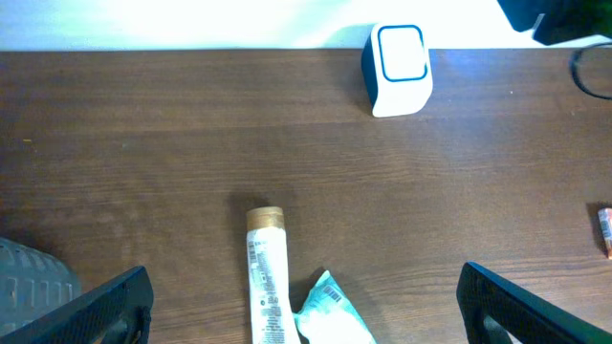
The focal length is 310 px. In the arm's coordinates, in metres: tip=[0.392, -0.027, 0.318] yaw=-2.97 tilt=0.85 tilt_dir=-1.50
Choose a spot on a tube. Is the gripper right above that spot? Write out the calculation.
Tube: at (273, 324)
Where the gripper would land: (278, 293)
Offset right in the image ~ -0.004 m
Offset up in the image ~ -0.033 m
Image right, in the arm's axes = (cos(yaw), sin(yaw)) = (cos(-2.97), sin(-2.97)) = (-0.985, -0.171)
Image up, in the arm's axes = (-sin(yaw), cos(yaw)) = (0.171, -0.985)
Move = offset right * image right + offset up * image up = -0.004 * (-0.985, -0.171) + (-0.033) * (0.171, -0.985) = (-0.002, 0.033) m
New position = tip + move = (0.392, -0.027) + (-0.002, 0.033) = (0.390, 0.006) m
Distance to move = sqrt((-0.002)**2 + 0.033**2) = 0.033 m
Lined up (within 0.02 m)? 0.033 >= 0.02, so no
